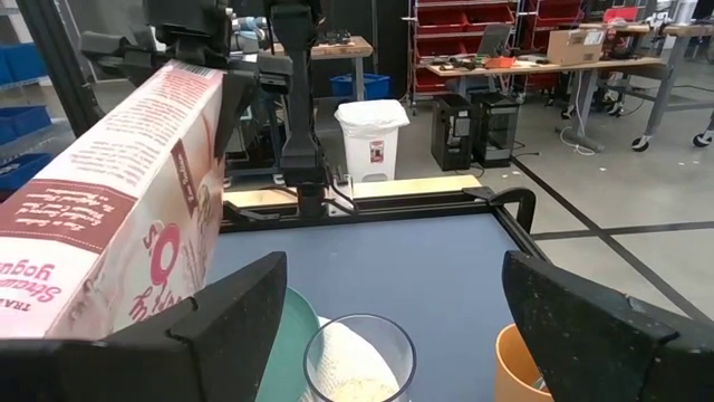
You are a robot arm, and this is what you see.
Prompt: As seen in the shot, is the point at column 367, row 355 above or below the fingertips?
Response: Below.

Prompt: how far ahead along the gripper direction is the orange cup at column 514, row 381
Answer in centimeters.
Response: Approx. 12.9 cm.

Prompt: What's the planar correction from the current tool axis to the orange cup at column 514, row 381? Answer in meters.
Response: Right by 0.118 m and down by 0.187 m.

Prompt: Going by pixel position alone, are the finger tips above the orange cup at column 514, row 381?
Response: Yes.

